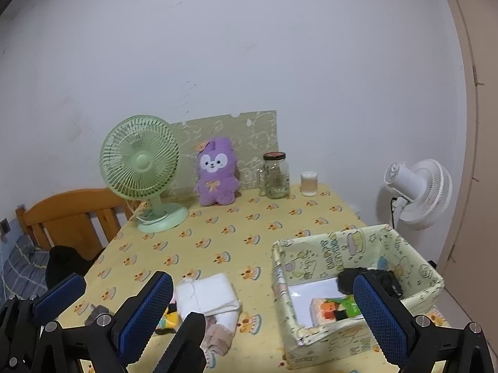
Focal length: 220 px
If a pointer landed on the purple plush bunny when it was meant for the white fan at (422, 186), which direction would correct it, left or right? right
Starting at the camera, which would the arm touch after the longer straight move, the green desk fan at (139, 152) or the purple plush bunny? the purple plush bunny
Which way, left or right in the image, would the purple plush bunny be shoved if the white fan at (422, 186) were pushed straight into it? left
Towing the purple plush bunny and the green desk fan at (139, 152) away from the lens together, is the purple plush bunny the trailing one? no
